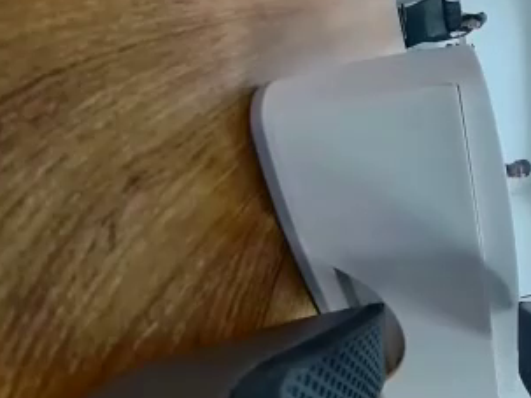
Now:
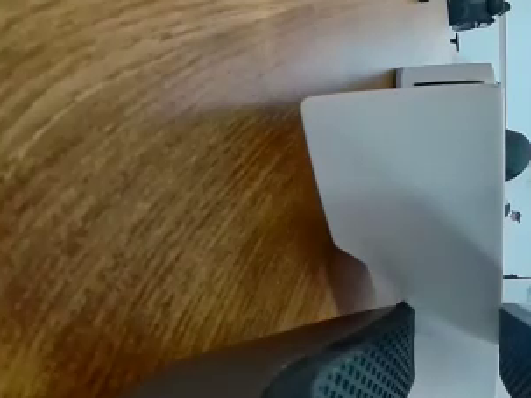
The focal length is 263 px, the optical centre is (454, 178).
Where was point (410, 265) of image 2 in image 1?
moved
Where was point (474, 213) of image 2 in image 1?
moved
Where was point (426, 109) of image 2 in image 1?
moved
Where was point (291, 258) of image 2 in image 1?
moved
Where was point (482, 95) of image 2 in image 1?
moved
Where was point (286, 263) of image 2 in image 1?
moved
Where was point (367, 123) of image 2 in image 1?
moved
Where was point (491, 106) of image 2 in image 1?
moved
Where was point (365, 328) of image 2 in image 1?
on the gripper
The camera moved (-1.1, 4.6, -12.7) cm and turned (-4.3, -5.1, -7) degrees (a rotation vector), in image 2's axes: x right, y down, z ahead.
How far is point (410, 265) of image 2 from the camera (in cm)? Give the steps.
Same point in image 1: it moved, so can't triangulate
Estimated depth ≈ 10.3 cm
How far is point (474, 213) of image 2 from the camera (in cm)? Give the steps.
Same point in image 1: it moved, so can't triangulate
Estimated depth ≈ 9.6 cm
